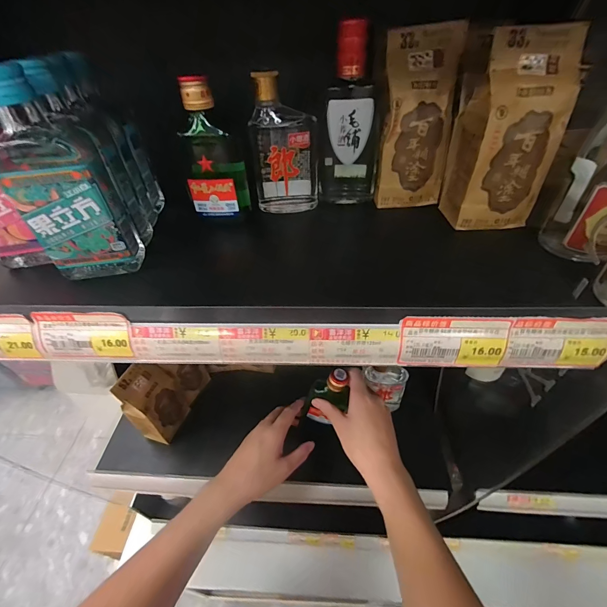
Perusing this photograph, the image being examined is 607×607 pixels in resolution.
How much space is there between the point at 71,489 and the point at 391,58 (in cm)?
216.3

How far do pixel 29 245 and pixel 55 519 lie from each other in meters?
1.913

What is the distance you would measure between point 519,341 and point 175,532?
0.407m

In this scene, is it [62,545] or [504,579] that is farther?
[62,545]

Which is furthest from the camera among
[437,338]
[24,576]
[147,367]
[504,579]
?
[24,576]

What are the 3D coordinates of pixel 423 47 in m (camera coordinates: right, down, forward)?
(0.105, -0.223, 0.273)

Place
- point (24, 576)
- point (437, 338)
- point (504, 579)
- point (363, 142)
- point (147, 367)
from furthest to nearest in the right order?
point (24, 576), point (504, 579), point (147, 367), point (363, 142), point (437, 338)

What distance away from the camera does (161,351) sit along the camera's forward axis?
221mm

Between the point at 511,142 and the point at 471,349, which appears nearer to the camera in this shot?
the point at 471,349

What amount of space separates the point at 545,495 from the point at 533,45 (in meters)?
0.545

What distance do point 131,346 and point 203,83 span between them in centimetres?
21.8

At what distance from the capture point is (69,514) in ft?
4.985

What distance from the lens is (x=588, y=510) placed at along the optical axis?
1.459 ft

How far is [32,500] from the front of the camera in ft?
5.369

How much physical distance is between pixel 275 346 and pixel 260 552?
3.515 ft

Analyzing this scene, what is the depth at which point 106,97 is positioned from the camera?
0.389 meters

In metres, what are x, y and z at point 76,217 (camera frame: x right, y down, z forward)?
(-0.175, -0.066, 0.236)

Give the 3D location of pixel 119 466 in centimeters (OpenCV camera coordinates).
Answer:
(-30.5, 27.2, 50.8)

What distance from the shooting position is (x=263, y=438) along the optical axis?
42.0 centimetres

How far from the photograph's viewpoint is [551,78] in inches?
9.43

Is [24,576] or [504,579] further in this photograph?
[24,576]

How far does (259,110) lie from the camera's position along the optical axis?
29.3 centimetres

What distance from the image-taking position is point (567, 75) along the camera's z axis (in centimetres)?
24.0
